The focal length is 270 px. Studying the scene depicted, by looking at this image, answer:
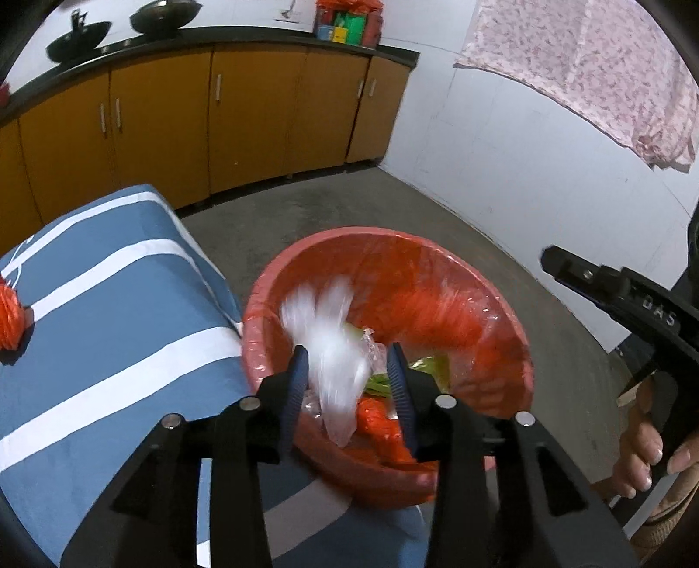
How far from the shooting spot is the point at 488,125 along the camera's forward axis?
1089 millimetres

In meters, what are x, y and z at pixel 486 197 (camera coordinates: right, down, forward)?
(0.759, -0.479, 1.294)

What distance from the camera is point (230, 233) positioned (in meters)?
0.979

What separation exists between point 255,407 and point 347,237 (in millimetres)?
240

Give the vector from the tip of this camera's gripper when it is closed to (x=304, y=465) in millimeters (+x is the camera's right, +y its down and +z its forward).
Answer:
(-26, 72, 0)

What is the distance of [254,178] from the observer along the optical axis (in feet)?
3.657

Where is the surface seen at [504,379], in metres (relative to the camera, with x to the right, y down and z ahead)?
(0.161, 0.098, 0.233)

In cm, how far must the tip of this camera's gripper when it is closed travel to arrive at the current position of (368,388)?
17.1

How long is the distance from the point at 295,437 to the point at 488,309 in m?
0.252

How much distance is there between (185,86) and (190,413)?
1000mm

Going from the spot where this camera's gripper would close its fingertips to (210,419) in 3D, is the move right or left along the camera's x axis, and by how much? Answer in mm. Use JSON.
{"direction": "left", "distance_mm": 45}

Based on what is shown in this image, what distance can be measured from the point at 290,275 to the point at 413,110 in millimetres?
1564

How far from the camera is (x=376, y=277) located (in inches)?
13.63

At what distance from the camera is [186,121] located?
0.702 metres

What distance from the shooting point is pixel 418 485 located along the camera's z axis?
0.413ft

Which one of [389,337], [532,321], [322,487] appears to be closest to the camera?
[322,487]

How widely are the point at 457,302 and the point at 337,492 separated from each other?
0.261 metres

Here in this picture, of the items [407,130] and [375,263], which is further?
[407,130]

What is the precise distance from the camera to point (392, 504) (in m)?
0.132

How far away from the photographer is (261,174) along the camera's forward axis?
112.5 centimetres

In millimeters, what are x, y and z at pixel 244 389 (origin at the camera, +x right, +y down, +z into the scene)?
(-68, 69, 157)

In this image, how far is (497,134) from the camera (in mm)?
1077

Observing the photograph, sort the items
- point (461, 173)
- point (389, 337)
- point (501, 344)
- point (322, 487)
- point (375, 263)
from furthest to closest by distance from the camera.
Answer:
point (461, 173)
point (389, 337)
point (375, 263)
point (501, 344)
point (322, 487)

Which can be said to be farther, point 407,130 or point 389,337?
point 407,130

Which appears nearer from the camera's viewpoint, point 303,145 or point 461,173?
point 303,145

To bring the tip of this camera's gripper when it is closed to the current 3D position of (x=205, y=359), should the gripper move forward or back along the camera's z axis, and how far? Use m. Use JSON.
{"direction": "forward", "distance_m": 0.031}

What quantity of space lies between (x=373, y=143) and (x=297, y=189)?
0.584 m
